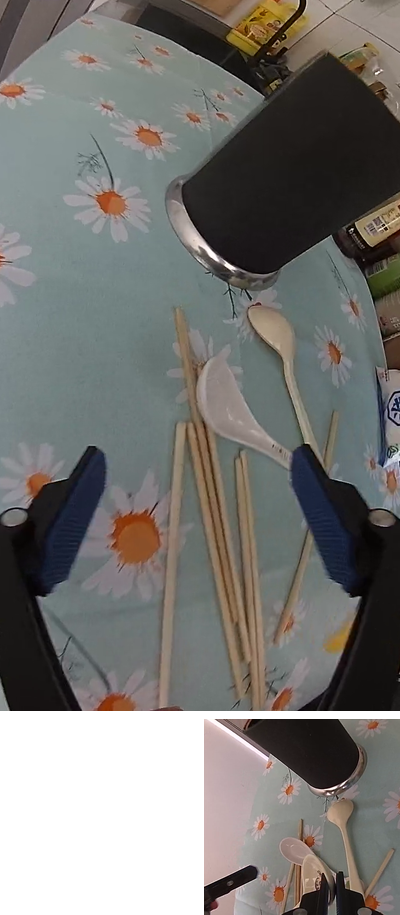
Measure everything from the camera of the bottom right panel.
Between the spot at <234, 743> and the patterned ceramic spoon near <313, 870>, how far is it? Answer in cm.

175.5

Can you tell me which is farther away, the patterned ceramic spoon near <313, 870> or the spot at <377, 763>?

spot at <377, 763>

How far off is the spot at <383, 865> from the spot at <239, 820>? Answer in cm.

156.3

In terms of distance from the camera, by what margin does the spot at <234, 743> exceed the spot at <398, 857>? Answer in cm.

137.4

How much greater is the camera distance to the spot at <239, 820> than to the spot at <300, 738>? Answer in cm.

139.9

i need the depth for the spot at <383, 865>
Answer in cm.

18.9

